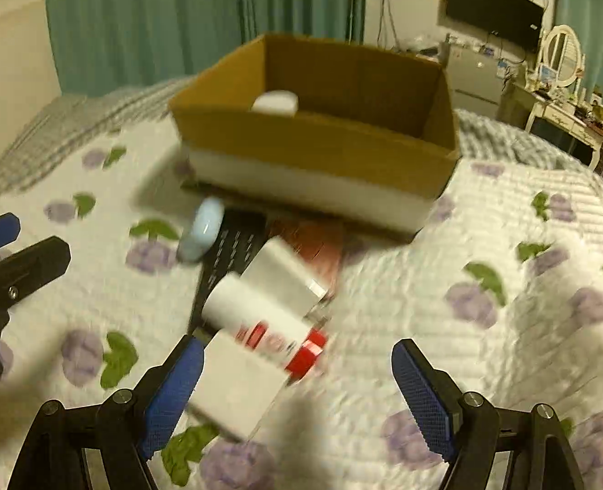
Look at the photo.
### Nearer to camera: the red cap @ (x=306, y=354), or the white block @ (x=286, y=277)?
the red cap

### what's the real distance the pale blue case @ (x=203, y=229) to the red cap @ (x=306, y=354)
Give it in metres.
0.118 metres

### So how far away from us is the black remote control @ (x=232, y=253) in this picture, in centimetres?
21.1 centimetres

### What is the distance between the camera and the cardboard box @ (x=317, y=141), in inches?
6.6 inches

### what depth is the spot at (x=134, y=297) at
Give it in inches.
7.2 inches

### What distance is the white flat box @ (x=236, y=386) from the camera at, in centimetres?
13.4 centimetres

